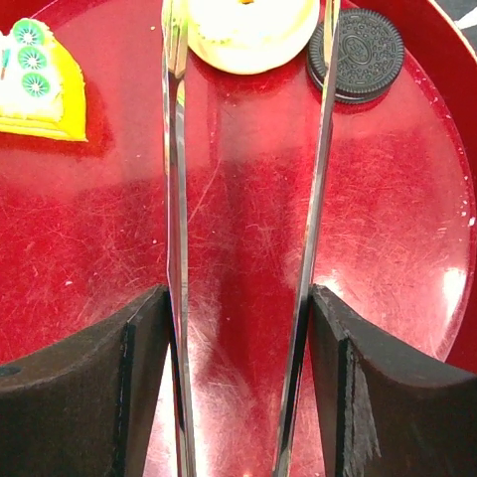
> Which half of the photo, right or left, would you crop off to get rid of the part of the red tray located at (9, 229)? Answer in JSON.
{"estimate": "left"}
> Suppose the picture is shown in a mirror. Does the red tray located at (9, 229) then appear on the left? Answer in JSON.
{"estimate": "no"}
